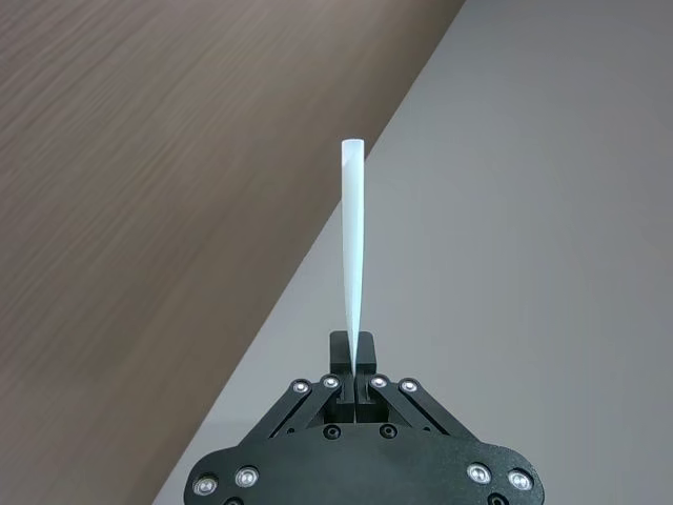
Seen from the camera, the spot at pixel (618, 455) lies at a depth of 45 centimetres.
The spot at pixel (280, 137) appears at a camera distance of 52 centimetres.
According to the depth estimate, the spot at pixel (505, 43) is 73 centimetres from the camera.
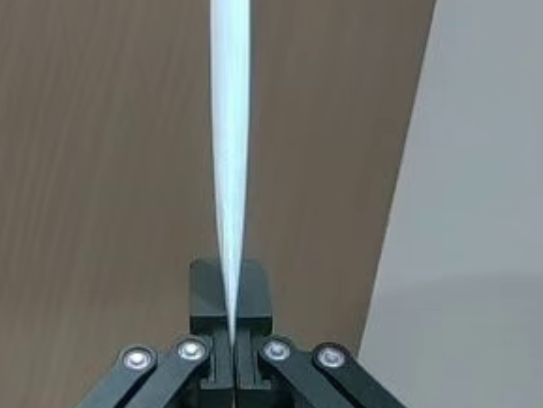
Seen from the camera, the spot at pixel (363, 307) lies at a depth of 72 centimetres.
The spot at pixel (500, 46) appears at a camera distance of 62 centimetres.
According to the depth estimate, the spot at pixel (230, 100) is 16 centimetres from the camera.
